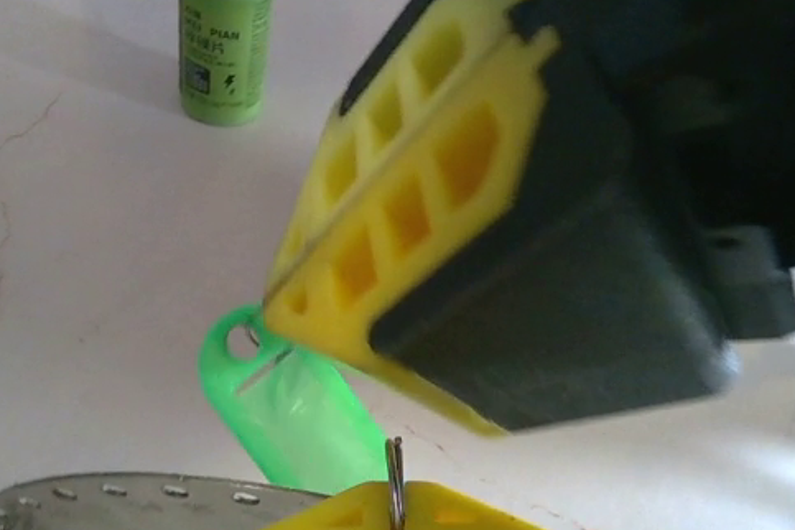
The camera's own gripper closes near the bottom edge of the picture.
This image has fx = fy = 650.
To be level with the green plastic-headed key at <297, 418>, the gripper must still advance 2 cm.
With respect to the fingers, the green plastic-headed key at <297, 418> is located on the left.
